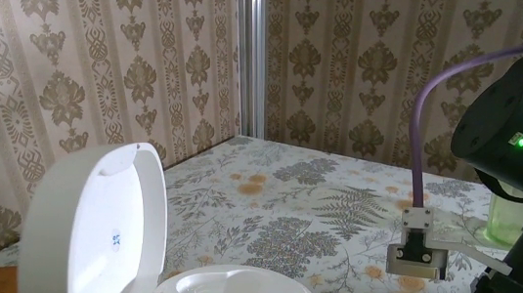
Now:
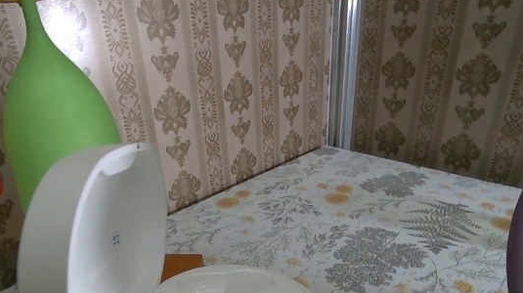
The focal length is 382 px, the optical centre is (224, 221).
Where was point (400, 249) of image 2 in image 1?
[313, 238]
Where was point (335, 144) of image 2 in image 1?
[249, 133]
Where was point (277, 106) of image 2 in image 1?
[185, 95]
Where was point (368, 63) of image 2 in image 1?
[275, 51]
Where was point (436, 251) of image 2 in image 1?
[347, 237]
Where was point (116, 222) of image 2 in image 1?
moved
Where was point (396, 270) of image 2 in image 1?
[310, 260]
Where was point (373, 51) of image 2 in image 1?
[280, 37]
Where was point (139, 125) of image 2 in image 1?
[22, 115]
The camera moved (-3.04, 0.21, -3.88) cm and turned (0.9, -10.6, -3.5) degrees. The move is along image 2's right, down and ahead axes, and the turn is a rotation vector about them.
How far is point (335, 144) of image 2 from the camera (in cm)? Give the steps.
In image 1: (249, 133)
Lens distortion: small
Without the rotation = (249, 133) rotated by (-0.9, 10.6, 3.5) degrees = (327, 141)
Parallax in x = 327 - 335 = -8 px, too small to triangulate
Estimated depth ~ 88.5 cm
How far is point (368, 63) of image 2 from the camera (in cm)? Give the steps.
In image 1: (275, 51)
Lens distortion: small
Without the rotation = (275, 51) rotated by (-0.9, 10.6, 3.5) degrees = (360, 56)
Parallax in x = 360 - 368 = -8 px, too small to triangulate
Estimated depth ~ 78.5 cm
